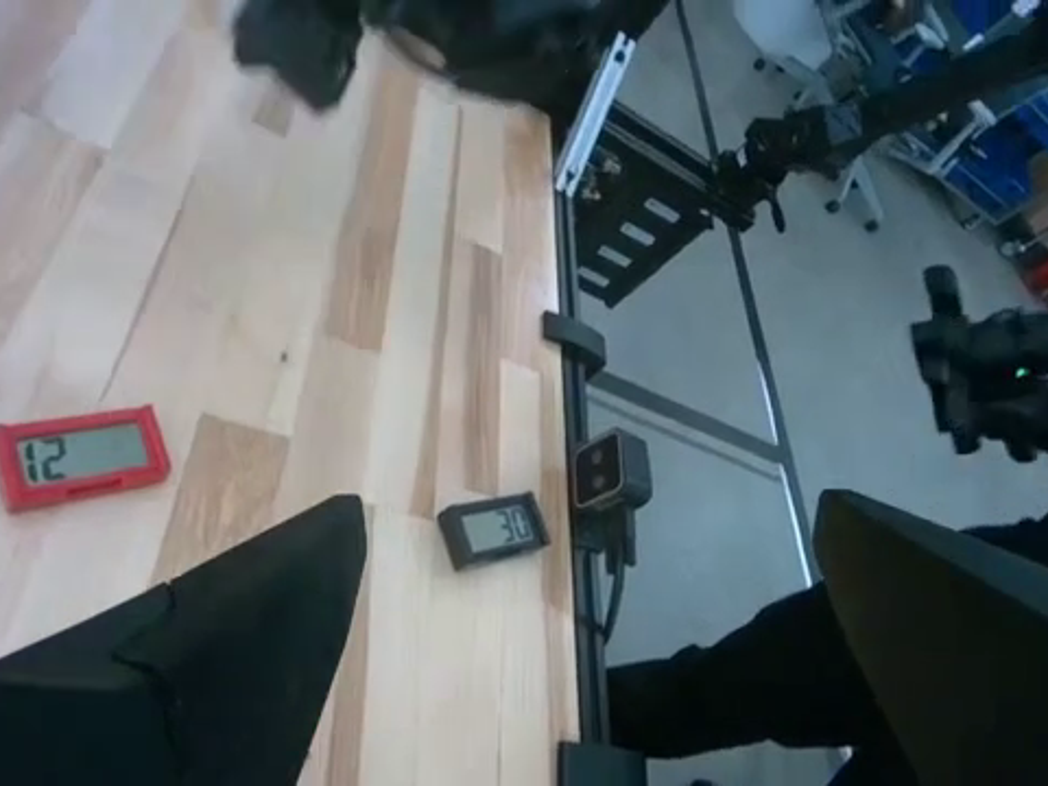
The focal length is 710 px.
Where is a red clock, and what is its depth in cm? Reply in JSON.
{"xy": [81, 457], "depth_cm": 30.8}
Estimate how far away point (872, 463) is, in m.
2.638
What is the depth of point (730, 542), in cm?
192.3
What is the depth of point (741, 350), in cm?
249.1
